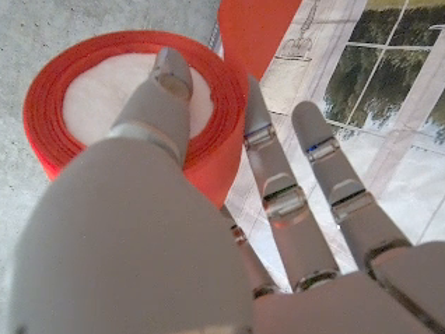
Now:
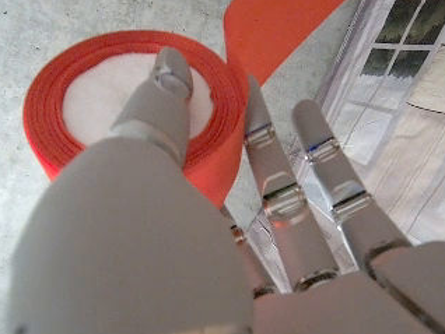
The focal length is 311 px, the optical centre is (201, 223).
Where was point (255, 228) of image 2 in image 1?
hidden
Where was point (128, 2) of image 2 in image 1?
out of view
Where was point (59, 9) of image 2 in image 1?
out of view
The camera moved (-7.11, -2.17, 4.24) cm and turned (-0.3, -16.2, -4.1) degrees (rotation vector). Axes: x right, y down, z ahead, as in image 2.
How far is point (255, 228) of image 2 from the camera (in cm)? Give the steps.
In image 1: hidden, so can't triangulate
Estimated depth ≈ 108.4 cm
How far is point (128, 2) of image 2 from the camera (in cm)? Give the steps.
In image 1: out of view, so can't triangulate
Estimated depth ≈ 73.3 cm
